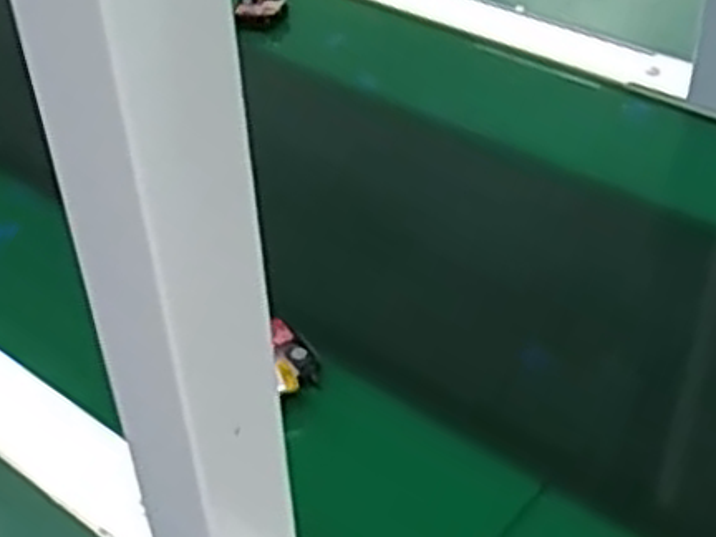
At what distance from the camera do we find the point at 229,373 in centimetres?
34.0

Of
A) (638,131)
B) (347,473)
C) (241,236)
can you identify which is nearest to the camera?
(241,236)

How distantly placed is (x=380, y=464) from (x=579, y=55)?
319 mm

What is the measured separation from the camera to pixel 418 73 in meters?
0.715

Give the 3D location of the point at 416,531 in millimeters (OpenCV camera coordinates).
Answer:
(27, 121, 502)

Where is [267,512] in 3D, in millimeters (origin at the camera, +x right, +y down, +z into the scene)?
(-33, 90, 398)

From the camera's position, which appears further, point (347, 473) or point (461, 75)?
point (461, 75)

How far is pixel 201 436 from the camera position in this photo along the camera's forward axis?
347 mm

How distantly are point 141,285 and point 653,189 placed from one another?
1.546ft

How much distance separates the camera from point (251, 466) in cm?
37.3

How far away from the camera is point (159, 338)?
1.032ft

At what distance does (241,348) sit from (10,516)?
0.584 feet

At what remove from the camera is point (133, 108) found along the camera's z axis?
0.869ft

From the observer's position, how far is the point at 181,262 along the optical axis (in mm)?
303

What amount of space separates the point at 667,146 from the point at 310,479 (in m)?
0.338

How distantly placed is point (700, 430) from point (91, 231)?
69.6 centimetres

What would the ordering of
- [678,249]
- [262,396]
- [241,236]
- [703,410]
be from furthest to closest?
[703,410] > [678,249] > [262,396] > [241,236]

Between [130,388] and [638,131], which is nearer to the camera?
[130,388]

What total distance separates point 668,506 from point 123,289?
2.301 feet

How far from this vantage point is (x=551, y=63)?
683 millimetres

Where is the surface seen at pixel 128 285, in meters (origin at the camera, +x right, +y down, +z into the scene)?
(-0.065, 0.005, 0.307)

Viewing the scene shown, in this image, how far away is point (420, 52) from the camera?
0.715 metres

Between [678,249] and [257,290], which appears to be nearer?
[257,290]
